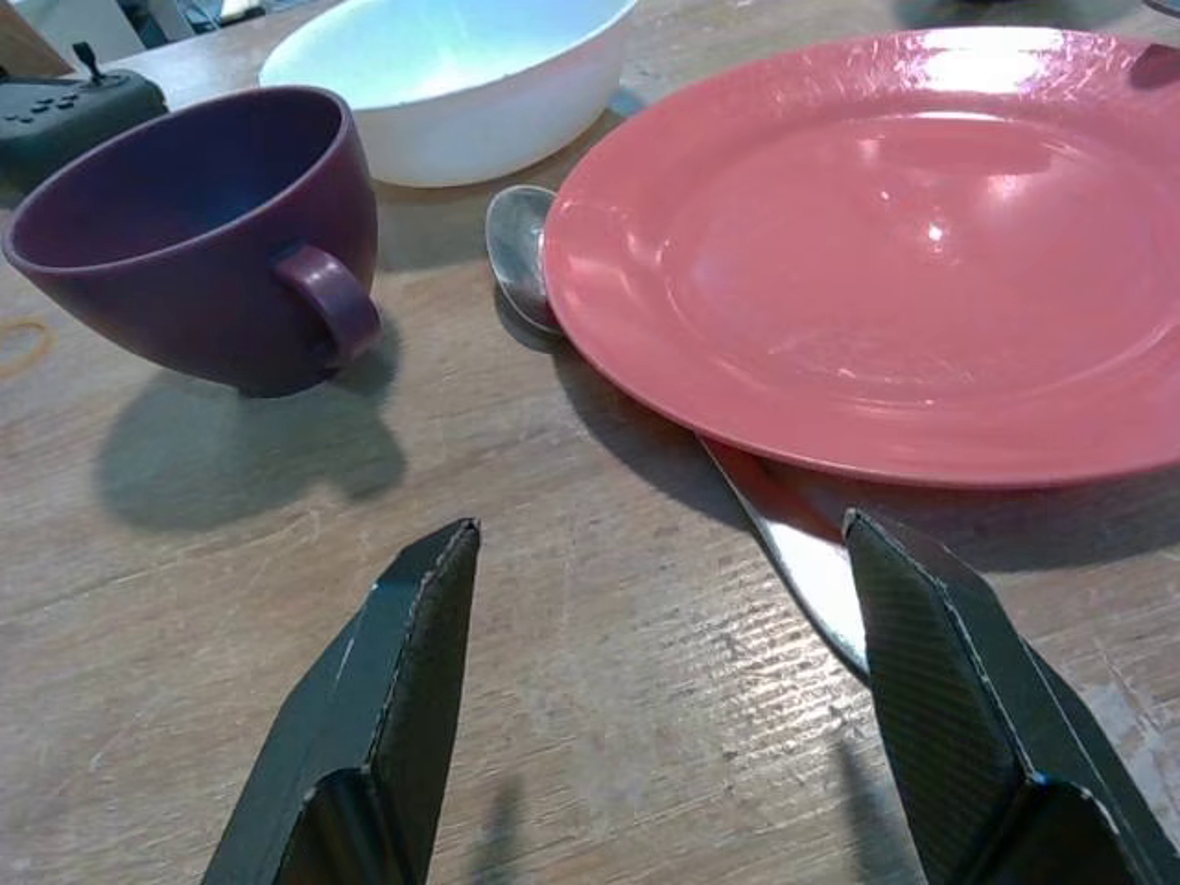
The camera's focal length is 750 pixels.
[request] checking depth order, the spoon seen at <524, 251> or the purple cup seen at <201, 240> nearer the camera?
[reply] The purple cup.
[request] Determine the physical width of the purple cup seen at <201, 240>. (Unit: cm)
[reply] 8.5 cm.
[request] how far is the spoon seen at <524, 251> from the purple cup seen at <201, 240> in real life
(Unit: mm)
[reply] 95 mm.
